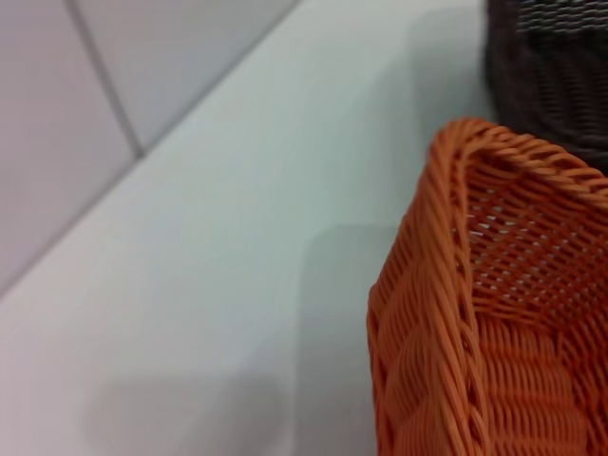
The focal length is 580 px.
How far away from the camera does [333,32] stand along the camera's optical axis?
502mm

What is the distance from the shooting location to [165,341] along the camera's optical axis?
0.346m

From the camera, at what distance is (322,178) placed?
416mm

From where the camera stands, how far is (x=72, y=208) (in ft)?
1.291

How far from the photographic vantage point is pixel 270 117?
44.7cm

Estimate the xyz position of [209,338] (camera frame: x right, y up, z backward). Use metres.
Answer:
(-0.053, -0.065, -0.347)

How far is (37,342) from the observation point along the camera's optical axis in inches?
13.59

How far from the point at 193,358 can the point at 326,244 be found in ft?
0.371

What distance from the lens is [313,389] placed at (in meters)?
0.331

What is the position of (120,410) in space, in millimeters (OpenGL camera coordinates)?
(-99, -101, -325)

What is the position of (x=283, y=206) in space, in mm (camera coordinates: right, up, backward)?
(-10, 17, -401)

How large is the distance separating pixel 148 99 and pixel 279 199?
124 mm

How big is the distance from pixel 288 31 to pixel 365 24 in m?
0.068

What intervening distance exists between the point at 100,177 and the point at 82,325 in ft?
0.365

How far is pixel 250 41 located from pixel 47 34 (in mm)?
207

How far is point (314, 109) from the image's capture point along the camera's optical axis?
45.3 cm

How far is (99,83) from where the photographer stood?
377 mm

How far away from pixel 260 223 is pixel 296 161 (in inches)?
2.36
